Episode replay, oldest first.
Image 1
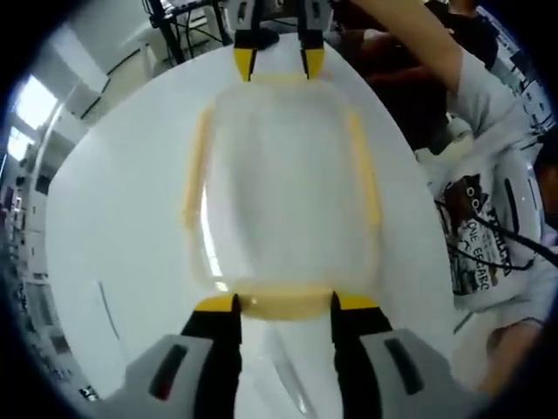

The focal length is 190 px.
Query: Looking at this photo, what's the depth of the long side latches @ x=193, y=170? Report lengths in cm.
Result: ~21.3cm
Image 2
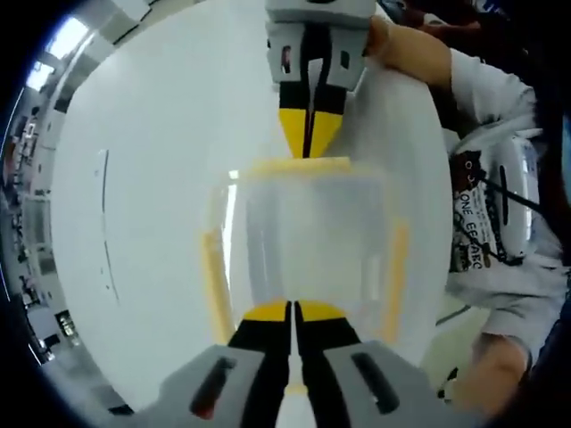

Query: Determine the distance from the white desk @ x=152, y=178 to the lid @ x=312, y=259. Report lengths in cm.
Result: ~23.4cm
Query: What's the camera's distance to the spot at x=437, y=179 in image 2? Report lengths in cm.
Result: ~18.8cm
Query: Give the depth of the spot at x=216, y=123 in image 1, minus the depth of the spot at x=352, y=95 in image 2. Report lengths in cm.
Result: 3.7cm
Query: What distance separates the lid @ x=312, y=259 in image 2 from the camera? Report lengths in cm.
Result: ~19.6cm
